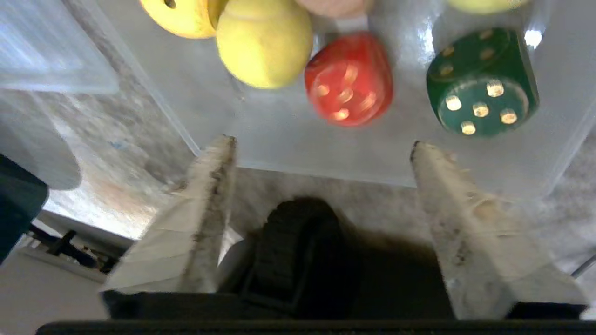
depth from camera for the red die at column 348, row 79 roughly 7.3in
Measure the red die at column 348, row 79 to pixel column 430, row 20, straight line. roughly 2.7in
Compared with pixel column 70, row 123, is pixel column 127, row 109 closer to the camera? yep
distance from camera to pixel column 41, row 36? roughly 13.6in
